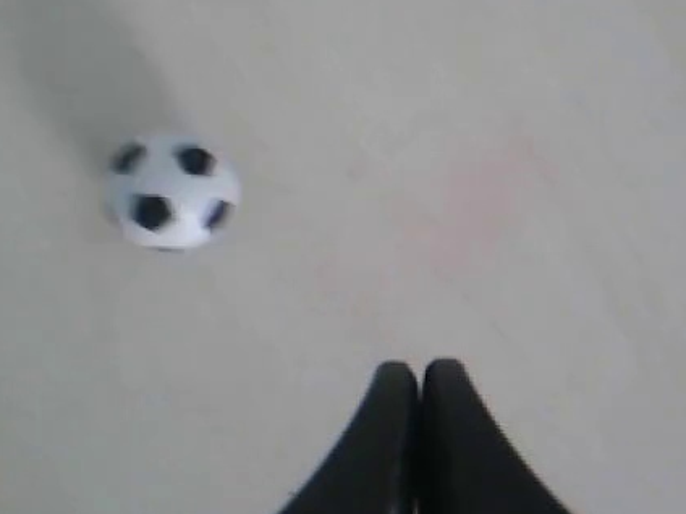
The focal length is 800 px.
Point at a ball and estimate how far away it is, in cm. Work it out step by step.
Position in the image: (173, 186)
Endpoints: (174, 134), (174, 249)
Size in the image = 249 - 134 = 115 px
Actual size ~ 3.2 cm
Distance from the camera = focal length * actual size / size in the image = 800 * 3.2 / 115 = 22.3 cm
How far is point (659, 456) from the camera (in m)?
0.298
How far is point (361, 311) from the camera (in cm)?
26.3
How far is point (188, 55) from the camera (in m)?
0.252
